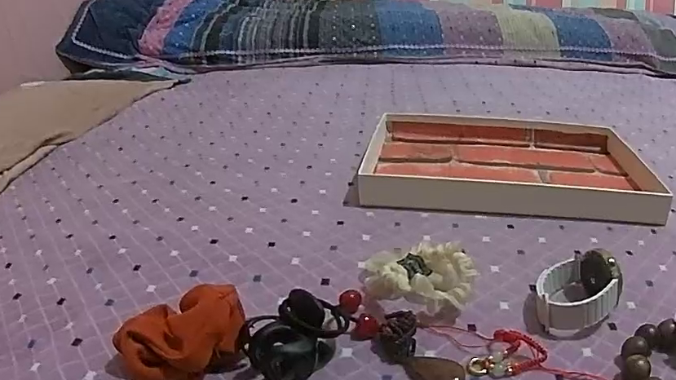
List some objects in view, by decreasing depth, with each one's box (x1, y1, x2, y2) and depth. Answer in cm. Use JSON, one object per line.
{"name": "white watch", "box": [535, 250, 623, 338], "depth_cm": 35.7}
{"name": "cream scrunchie", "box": [362, 241, 478, 315], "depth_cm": 35.6}

